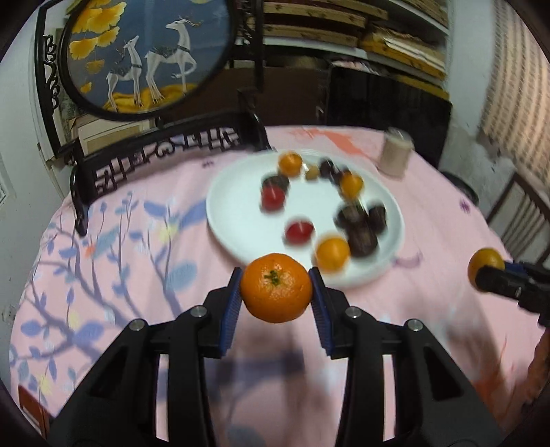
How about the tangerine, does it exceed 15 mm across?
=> yes
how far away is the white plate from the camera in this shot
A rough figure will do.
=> 291 mm
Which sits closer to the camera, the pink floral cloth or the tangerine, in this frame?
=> the tangerine
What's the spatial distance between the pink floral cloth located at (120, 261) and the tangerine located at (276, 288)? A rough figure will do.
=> 220 mm
